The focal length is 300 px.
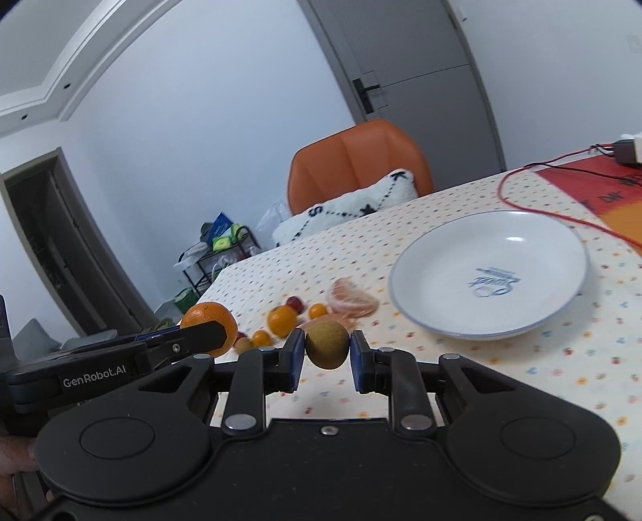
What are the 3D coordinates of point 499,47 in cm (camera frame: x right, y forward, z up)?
(85.2, 102.1, 109.8)

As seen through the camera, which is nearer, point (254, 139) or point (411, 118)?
point (411, 118)

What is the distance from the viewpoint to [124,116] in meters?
1.827

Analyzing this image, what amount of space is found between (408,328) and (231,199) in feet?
6.856

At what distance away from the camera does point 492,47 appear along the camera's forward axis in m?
1.091

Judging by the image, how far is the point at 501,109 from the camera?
54.90 inches

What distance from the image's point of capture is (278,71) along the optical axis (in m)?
1.633

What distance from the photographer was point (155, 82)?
1.685 m

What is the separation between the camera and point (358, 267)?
445mm

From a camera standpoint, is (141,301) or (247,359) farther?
(141,301)

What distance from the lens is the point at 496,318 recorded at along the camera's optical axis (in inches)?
9.50

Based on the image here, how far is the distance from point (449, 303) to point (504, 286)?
6.2 cm

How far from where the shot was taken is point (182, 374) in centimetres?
7.7

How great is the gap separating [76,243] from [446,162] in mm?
3406

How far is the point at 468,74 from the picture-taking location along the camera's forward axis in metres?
1.472

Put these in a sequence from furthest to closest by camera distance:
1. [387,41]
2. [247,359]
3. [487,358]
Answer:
[387,41], [487,358], [247,359]

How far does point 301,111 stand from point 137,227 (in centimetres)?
182.4

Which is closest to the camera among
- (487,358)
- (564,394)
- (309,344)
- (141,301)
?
(309,344)

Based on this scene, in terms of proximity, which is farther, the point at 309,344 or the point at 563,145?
the point at 563,145

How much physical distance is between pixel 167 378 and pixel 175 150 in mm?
2391

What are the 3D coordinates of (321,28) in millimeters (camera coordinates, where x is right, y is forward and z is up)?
(-56, 1448, 1485)

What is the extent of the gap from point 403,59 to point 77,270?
363.3 centimetres

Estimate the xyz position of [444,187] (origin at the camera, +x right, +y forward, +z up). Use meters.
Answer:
(0.780, 1.886, 0.527)
